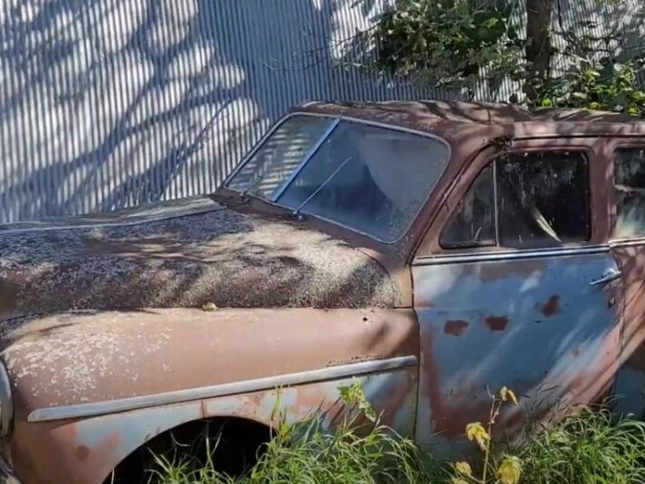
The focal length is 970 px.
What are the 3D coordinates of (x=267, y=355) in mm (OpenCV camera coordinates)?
(-187, 389, 3321)

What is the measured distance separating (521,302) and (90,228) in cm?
178

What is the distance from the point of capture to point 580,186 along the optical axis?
4.18 m

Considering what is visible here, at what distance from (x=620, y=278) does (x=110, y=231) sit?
215 centimetres

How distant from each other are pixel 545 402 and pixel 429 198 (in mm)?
983

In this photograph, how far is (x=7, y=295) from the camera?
338cm

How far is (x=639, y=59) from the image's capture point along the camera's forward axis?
781 centimetres

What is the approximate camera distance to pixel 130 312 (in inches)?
133

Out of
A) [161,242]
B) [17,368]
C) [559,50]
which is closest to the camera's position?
[17,368]

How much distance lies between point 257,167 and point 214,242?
0.97 meters

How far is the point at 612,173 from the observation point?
4.25m

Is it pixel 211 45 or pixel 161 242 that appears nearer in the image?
pixel 161 242

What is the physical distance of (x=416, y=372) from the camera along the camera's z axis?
3.63 meters

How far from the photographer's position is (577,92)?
284 inches

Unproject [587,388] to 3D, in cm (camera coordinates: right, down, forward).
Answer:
(112, 62, 410)

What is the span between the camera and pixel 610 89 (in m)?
7.20

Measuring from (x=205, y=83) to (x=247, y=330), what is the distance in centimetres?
512

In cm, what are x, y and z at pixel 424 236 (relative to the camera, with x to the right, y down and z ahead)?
(40, -2, 377)

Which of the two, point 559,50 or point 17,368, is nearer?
point 17,368

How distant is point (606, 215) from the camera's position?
420cm

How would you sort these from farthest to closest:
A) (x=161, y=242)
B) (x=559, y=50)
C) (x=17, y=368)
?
(x=559, y=50), (x=161, y=242), (x=17, y=368)

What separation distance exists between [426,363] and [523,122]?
1.17 metres

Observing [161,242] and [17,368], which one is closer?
[17,368]
